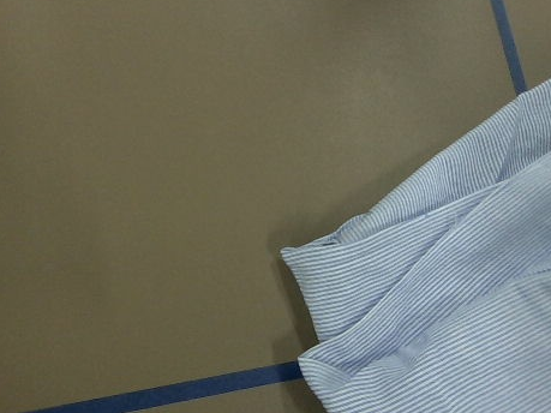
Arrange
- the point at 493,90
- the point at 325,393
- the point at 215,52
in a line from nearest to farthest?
1. the point at 325,393
2. the point at 215,52
3. the point at 493,90

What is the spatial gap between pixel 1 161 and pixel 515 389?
0.32 metres

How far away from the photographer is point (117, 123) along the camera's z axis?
0.33 metres

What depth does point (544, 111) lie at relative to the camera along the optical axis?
1.262ft

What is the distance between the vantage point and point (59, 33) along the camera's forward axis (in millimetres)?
333

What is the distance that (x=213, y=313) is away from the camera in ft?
1.02

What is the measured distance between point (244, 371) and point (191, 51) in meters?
0.20

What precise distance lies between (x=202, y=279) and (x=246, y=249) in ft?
0.10

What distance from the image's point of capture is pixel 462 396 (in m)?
0.31

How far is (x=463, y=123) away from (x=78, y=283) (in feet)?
0.86

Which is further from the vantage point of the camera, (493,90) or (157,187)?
(493,90)

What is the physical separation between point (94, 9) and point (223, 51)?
0.272 ft

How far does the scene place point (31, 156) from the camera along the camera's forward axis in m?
0.31

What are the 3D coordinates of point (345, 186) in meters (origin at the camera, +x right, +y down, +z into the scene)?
(0.043, -0.012, 0.348)

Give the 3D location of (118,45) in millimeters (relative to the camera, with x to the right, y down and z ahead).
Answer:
(-96, -98, 339)

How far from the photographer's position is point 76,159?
317mm

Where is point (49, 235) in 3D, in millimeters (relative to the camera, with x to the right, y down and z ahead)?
(-124, 16, 304)

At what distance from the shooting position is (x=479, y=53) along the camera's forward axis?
39.1cm

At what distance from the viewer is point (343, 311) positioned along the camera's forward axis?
12.68 inches

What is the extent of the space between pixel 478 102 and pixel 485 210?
0.256 feet

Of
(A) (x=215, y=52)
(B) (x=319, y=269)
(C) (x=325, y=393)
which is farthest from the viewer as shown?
(A) (x=215, y=52)

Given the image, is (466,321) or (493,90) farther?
(493,90)

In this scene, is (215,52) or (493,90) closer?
(215,52)
